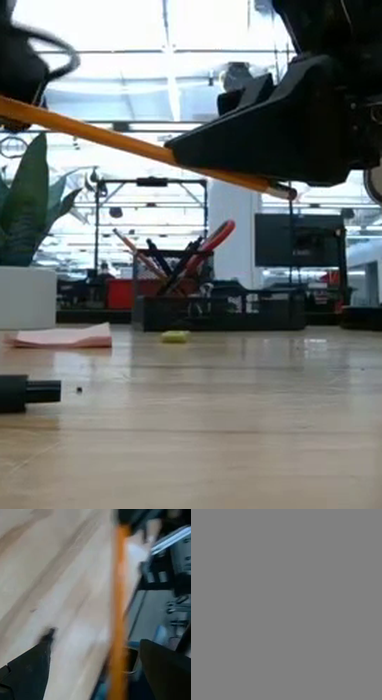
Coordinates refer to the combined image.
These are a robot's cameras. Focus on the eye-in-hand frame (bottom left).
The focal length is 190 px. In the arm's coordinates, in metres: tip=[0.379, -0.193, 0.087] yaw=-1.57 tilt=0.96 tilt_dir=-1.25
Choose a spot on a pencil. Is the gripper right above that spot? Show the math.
Pencil: at (121, 612)
Going straight down, the gripper lands at: (7, 630)
Error right in the picture ≈ -0.003 m
Error up in the picture ≈ 0.022 m
Picture right, in the arm's axes = (cos(yaw), sin(yaw)) = (cos(-1.57), sin(-1.57)) = (0.001, -1.000)
Picture up, in the arm's axes = (-sin(yaw), cos(yaw)) = (1.000, 0.001)
Move = error right × picture right + error up × picture up = -0.003 × (0.001, -1.000) + 0.022 × (1.000, 0.001) = (0.022, 0.003) m
New position = tip + move = (0.379, -0.193) + (0.022, 0.003) = (0.401, -0.190) m
Distance to move = √(0.022² + 0.003²) = 0.022 m
Lined up (within 0.02 m)? 0.022 ≥ 0.02, so no
